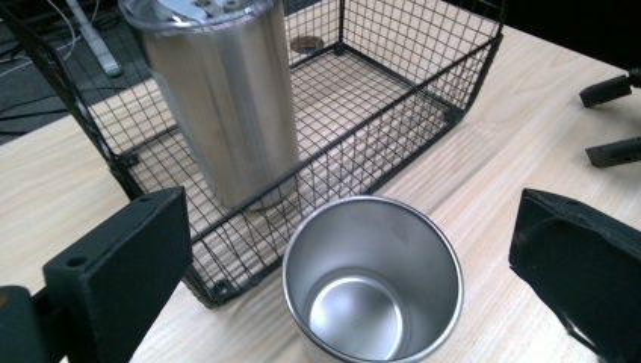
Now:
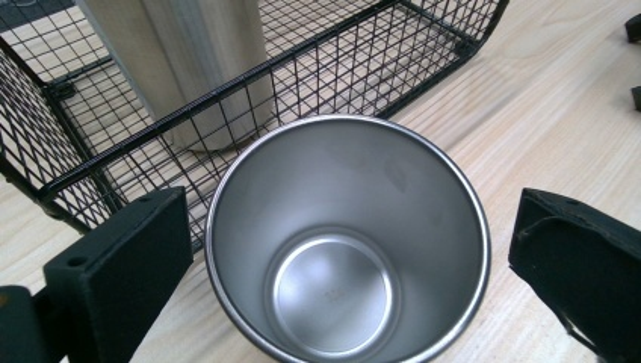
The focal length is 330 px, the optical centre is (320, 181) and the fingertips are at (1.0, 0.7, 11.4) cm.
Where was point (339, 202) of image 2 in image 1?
[362, 253]
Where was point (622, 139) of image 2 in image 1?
[581, 190]
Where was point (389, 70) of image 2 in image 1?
[393, 138]
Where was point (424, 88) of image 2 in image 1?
[420, 152]
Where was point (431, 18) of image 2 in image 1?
[425, 92]
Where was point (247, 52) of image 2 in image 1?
[287, 141]
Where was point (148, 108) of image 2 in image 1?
[205, 171]
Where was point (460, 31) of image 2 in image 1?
[447, 101]
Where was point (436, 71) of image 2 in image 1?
[429, 137]
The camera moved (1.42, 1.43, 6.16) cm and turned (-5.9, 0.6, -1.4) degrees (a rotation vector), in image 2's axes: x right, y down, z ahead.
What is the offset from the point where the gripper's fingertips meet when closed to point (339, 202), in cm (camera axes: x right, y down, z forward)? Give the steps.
In image 1: (362, 253)
Lens distortion: small
Without the rotation = (362, 253) rotated by (5.9, -0.6, 1.4) degrees = (356, 219)
Disparity in x = 356 - 339 = 17 px
Pixels from centre = 356 - 320 = 36 px
Depth = (focal length * move right - pixels from centre * move ahead) / disparity = (330 * 1.42 - 36 * 6.16) / 17 = (468.6 - 221.76) / 17 = 246.84 / 17 = 14.5 cm
Right of the camera = (x - centre x) * depth / focal length = (339 - 320) * 14.5 / 330 = 0.8 cm
Down from the camera = (y - centre y) * depth / focal length = (202 - 181) * 14.5 / 330 = 0.9 cm
From the fingertips = (right, down, depth) - fingertips = (0.8, 0.9, 14.5) - (1.0, 0.7, 11.4) = (-0.2, 0.2, 3.1) cm
Is that point where the fingertips would close? no
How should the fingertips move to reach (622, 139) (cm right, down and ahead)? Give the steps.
In image 1: (581, 190)
Lens distortion: small
Without the rotation = (581, 190) rotated by (5.9, -0.6, 1.4) degrees = (576, 162)
Disparity in x = 576 - 622 = -46 px
Pixels from centre = 576 - 320 = 256 px
Depth = (focal length * move right - pixels from centre * move ahead) / disparity = (330 * 1.42 - 256 * 6.16) / (-46) = (468.6 - 1576.96) / (-46) = -1108.36 / (-46) = 24.1 cm
Right of the camera ≈ 22.3 cm
Down from the camera ≈ -3.1 cm
From the fingertips = (right, down, depth) - fingertips = (22.3, -3.1, 24.1) - (1.0, 0.7, 11.4) = (21.3, -3.8, 12.7) cm
Is that point where the fingertips would close? no
